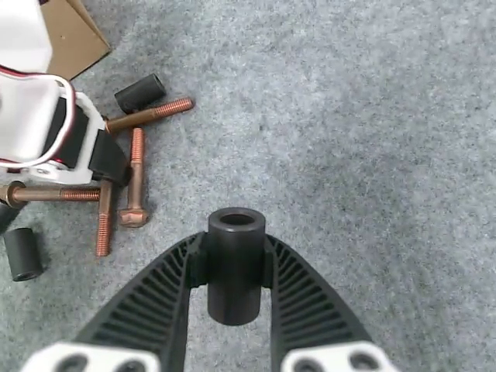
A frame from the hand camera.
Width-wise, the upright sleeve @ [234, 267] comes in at 1.9 cm.
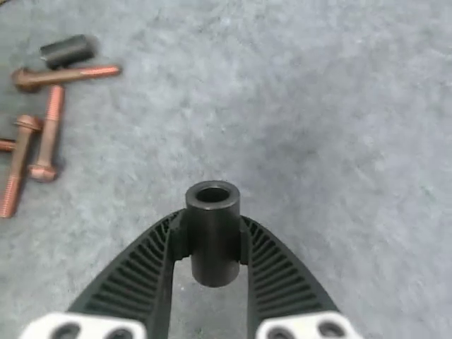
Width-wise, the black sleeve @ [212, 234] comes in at 2.0 cm.
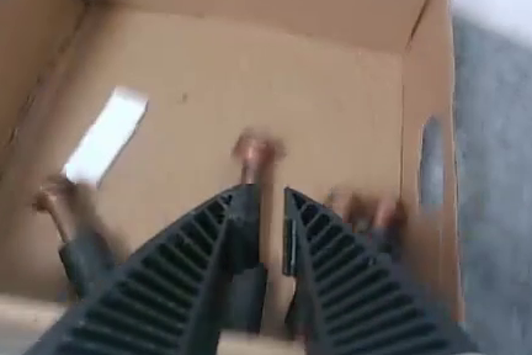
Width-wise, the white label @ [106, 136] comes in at 1.8 cm.
